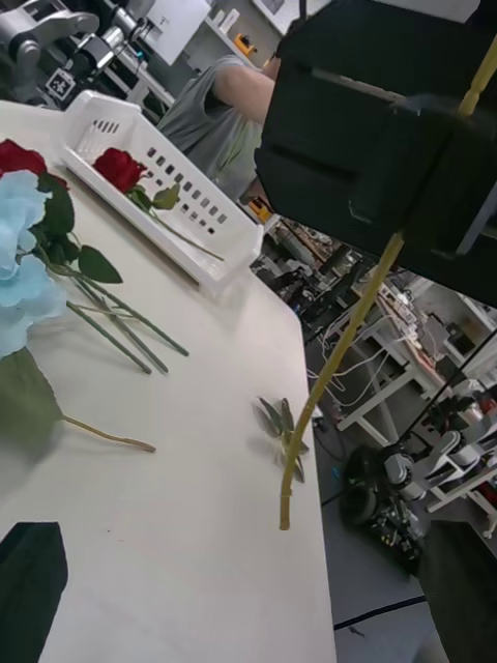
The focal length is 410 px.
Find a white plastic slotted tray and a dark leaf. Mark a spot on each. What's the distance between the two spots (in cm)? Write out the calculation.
White plastic slotted tray: pixel (90, 122), depth: about 67.1 cm
Dark leaf: pixel (92, 263), depth: about 43.5 cm
Offset in the image plane: about 29.1 cm
Depth offset = 67.1 - 43.5 = 23.6 cm
Straight-line distance = sqrt(offset in the image plane^2 + depth offset^2) = sqrt(29.1^2 + 23.6^2) = 37.5 cm
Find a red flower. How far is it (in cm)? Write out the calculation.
Position in the image: (119, 169)
Edges: (108, 181), (129, 155)
Span in pixels = sqrt((129 - 108)^2 + (181 - 155)^2) = 33 px
Physical span: about 5.4 cm
Depth = focal length * physical span / span in pixels = 410 * 5.4 / 33 = 67.1 cm
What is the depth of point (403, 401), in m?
3.979
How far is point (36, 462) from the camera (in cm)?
28.4
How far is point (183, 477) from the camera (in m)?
0.379
